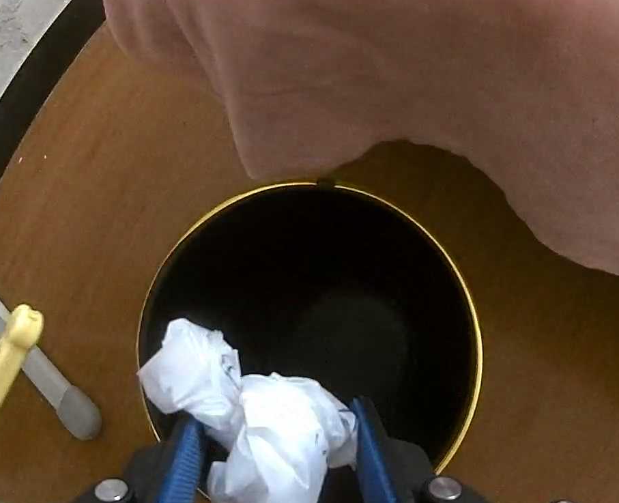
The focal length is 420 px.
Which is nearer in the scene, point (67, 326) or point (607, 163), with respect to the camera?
point (607, 163)

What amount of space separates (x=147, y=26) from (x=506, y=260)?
448mm

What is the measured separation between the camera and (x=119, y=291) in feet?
1.934

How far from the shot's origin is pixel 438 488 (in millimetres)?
71

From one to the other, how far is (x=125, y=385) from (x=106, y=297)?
141 millimetres

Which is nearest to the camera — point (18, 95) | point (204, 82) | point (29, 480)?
point (204, 82)

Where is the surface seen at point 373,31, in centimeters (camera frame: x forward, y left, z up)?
(15.6, -2.8, 9.2)

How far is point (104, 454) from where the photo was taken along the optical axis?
53.5 centimetres

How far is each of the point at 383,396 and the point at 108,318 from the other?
1.403 feet

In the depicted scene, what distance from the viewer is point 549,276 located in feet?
1.495

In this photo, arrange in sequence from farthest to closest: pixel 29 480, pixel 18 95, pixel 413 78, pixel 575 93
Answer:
pixel 18 95 > pixel 29 480 > pixel 413 78 > pixel 575 93

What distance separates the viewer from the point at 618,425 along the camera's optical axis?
0.390 m

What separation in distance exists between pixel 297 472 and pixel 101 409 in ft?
1.954

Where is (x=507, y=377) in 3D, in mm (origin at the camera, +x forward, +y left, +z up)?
(444, -239, -142)

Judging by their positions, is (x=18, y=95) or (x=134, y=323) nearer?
(x=134, y=323)

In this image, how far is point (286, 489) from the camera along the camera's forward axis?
8.2cm

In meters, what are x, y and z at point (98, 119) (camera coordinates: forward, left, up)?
(0.687, 0.384, 0.259)

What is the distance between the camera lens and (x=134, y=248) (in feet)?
1.967

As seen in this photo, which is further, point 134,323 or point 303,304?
point 134,323

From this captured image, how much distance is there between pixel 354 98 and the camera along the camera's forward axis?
22.0cm

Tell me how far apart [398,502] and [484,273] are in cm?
45.6

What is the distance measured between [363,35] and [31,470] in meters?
0.817

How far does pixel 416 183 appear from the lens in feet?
1.698
